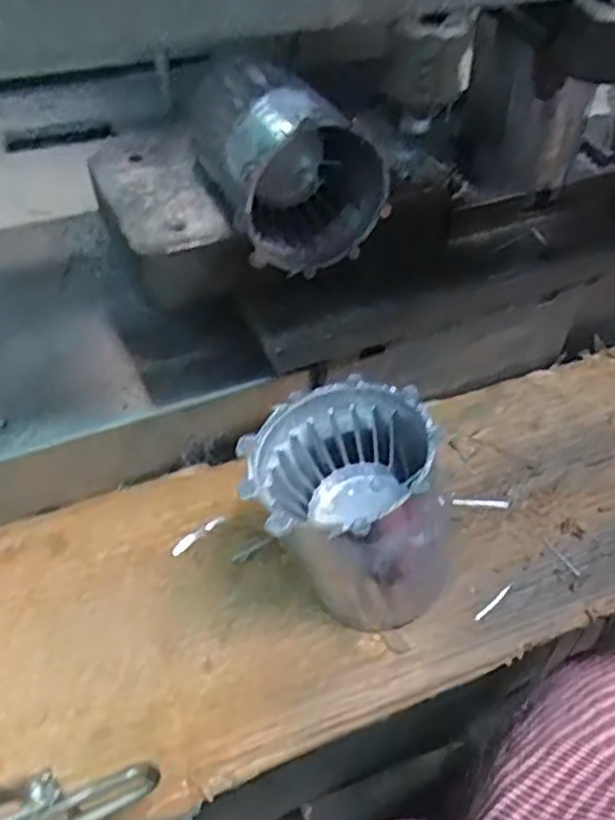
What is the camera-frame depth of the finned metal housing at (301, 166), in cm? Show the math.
Edges: (230, 55), (342, 261)
Physical span across the line of sight ≈ 15.0 cm
Apparent span = √((342 − 230)² + (261 − 55)²) = 234 px
Focal length ≈ 700 px
Depth = focal length × physical span ÷ apparent span = 700 × 15.0 ÷ 234 = 44.9 cm
